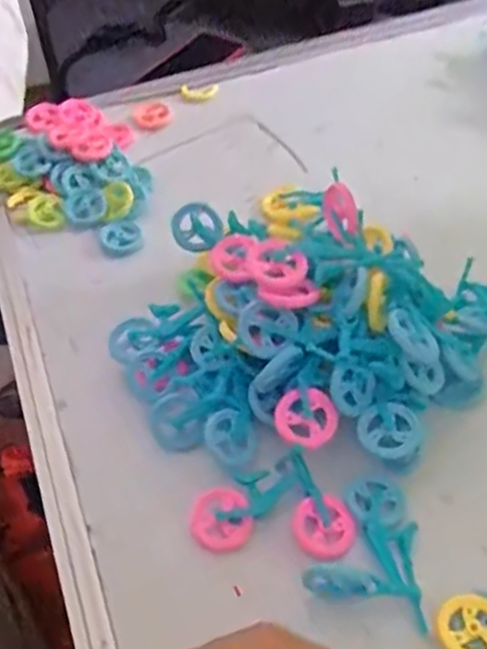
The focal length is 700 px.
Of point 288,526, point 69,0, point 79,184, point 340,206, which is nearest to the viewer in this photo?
point 288,526

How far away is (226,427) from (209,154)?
257 millimetres

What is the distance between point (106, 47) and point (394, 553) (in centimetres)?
94.5

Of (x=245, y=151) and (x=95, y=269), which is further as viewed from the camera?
(x=245, y=151)

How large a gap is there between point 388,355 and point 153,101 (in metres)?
0.342

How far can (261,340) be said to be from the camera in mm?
347

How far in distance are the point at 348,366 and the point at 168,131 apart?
0.983ft

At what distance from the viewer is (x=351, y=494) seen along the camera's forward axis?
335mm

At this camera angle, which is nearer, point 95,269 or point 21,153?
point 95,269

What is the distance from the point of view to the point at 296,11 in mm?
1107

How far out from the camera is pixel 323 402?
0.339 meters

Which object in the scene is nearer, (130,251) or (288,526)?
(288,526)

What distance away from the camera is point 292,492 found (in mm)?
334

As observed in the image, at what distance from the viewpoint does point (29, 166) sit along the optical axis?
20.41 inches

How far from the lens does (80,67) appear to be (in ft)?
3.519

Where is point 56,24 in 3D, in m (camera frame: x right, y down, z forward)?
(-0.260, -0.415, 1.004)

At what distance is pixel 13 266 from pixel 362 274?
24.3 centimetres

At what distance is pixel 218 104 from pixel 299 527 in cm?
37.3

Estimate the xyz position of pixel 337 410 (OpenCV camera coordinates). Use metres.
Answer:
(0.046, 0.042, 0.339)

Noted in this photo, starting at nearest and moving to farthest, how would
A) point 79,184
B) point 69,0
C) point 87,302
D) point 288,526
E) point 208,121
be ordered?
point 288,526, point 87,302, point 79,184, point 208,121, point 69,0

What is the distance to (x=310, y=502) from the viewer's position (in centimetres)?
33.2

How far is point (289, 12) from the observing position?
1104 millimetres

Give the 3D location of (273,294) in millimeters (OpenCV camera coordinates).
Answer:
(15, -14, 347)
